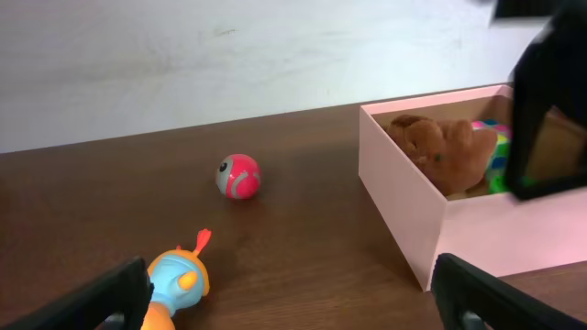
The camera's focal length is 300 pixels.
closer to camera (the surface at <429, 313> vs the surface at <40, 267>):
The surface at <429, 313>.
3D distance between the surface at <486, 226> and the surface at <124, 151>:
58.0 centimetres.
the surface at <40, 267> → the surface at <354, 87> length:
57.2 centimetres.
deeper object, the surface at <124, 151> vs the surface at <486, 226>:
The surface at <124, 151>.
real distance the surface at <83, 23> to the surface at <405, 94>:
62.2 centimetres.
the surface at <83, 23>/the surface at <405, 94> farther from lens:
The surface at <405, 94>.
camera-to-surface at <354, 87> distance:
61.9 centimetres.
